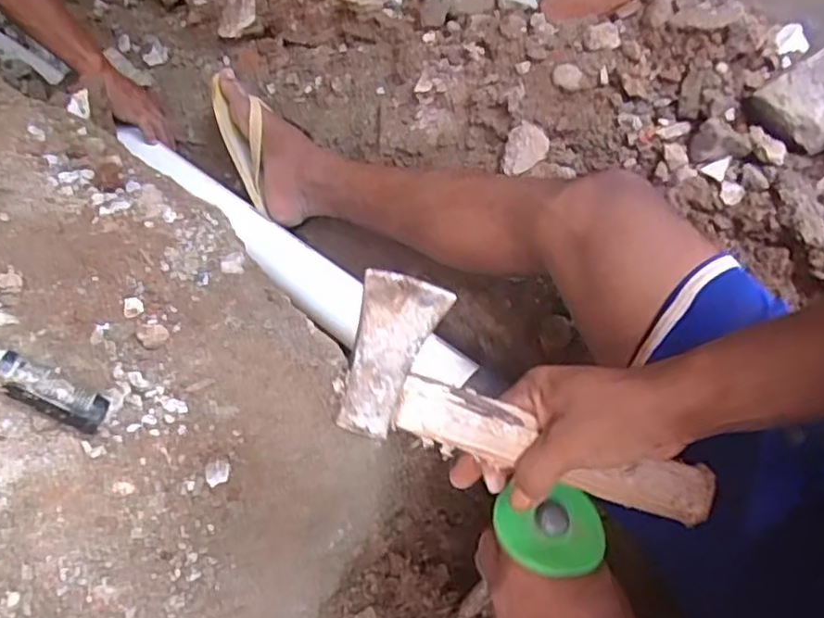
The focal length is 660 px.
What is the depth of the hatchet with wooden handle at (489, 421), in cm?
44.2
